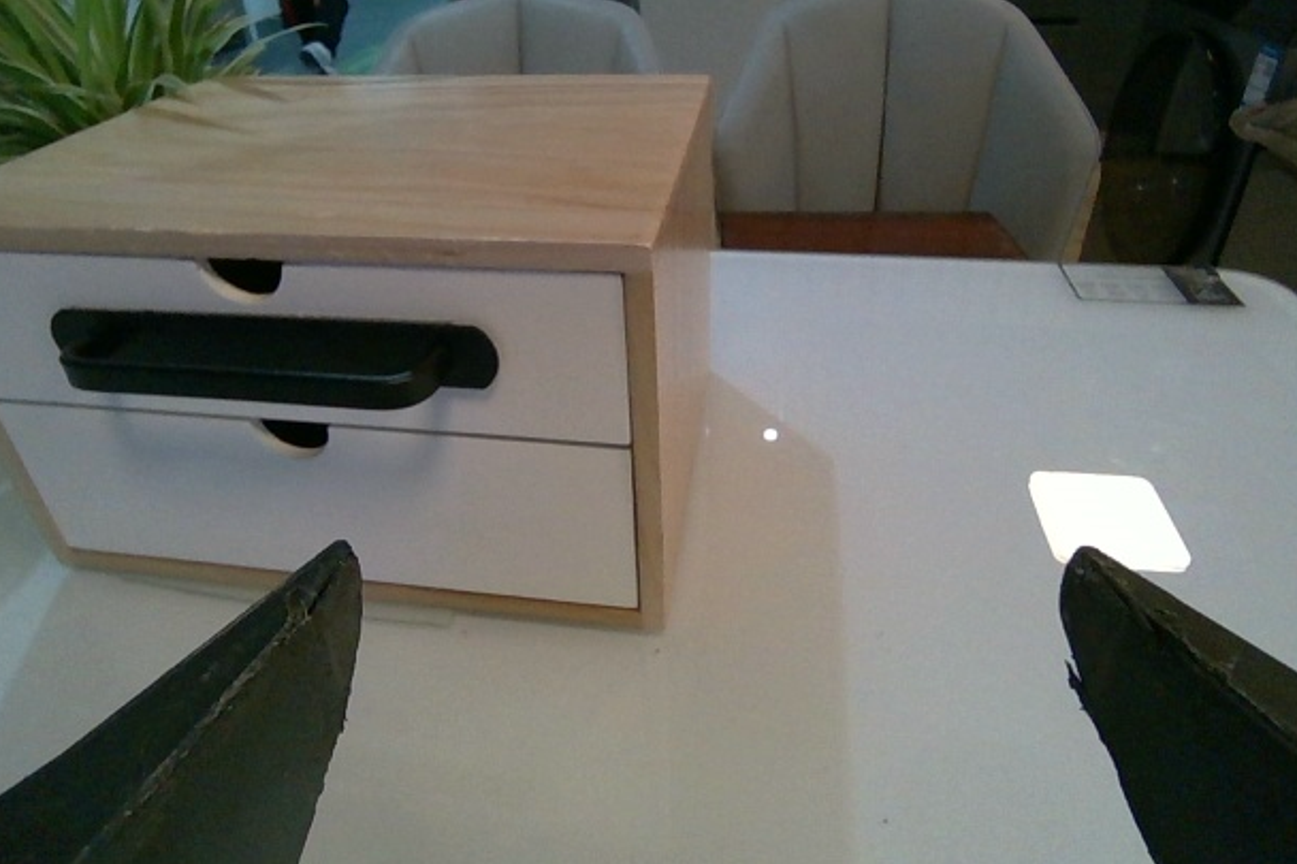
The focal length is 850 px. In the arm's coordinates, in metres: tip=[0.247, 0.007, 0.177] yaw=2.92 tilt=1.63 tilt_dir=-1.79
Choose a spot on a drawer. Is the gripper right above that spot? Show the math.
Drawer: at (532, 321)
Going straight down, the gripper lands: below the image
Offset right in the image ≈ -0.053 m
Offset up in the image ≈ 0.234 m
Image right, in the arm's axes = (cos(yaw), sin(yaw)) = (cos(2.92), sin(2.92)) = (-0.976, 0.220)
Image up, in the arm's axes = (-sin(yaw), cos(yaw)) = (-0.220, -0.976)
Move = offset right × image right + offset up × image up = -0.053 × (-0.976, 0.220) + 0.234 × (-0.220, -0.976) = (0.000, -0.240) m
Goal = tip + move = (0.247, 0.007) + (0.000, -0.240) = (0.247, -0.233) m
Length of the move = √(0.000² + (-0.240)²) = 0.240 m
Lined up (within 0.02 m)? 0.240 ≥ 0.02, so no
